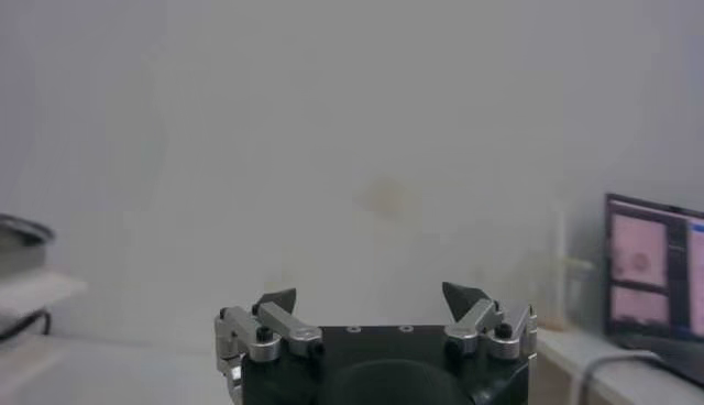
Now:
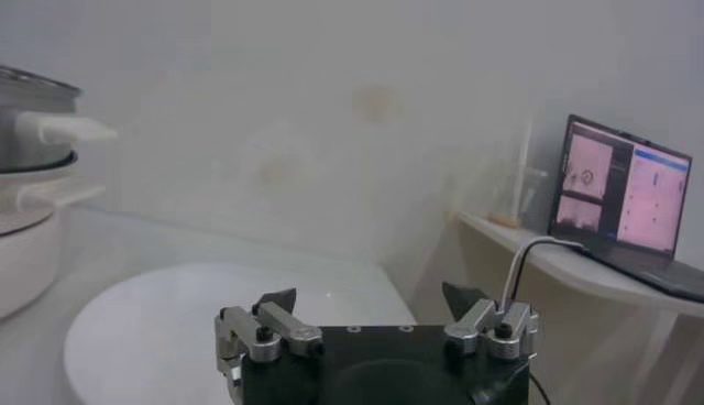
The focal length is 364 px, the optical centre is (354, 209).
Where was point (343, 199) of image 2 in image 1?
[361, 308]
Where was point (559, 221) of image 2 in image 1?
[617, 318]
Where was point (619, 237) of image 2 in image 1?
[697, 330]
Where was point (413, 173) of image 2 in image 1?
[436, 272]
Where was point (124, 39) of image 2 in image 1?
[128, 161]
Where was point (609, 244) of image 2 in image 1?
[686, 342]
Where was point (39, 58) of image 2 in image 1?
[44, 189]
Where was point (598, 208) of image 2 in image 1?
[663, 298]
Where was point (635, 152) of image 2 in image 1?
[693, 227]
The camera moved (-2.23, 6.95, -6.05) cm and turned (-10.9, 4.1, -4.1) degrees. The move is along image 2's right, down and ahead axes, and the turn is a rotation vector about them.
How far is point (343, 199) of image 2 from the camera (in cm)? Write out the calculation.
Same point in image 1: (361, 308)
Lens distortion: small
With the camera's turn undone = (361, 308) rotated by (10.9, -4.1, 4.1) degrees = (331, 236)
Shift in y = 236 - 199 = 37 px
Pixels from centre = 236 - 209 = 27 px
Depth = (focal length × move down - pixels from centre × move ahead) / shift = (364 × 6.95 - 27 × (-6.05)) / 37 = (2529.8 - (-163.35)) / 37 = 2693.15 / 37 = 72.8 cm
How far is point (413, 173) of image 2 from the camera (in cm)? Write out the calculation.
Same point in image 1: (436, 272)
Lens distortion: small
With the camera's turn undone = (436, 272) rotated by (10.9, -4.1, 4.1) degrees = (406, 206)
Shift in y = 206 - 173 = 33 px
Pixels from centre = 206 - 209 = -3 px
Depth = (focal length × move down - pixels from centre × move ahead) / shift = (364 × 6.95 - (-3) × (-6.05)) / 33 = (2529.8 - 18.15) / 33 = 2511.65 / 33 = 76.1 cm
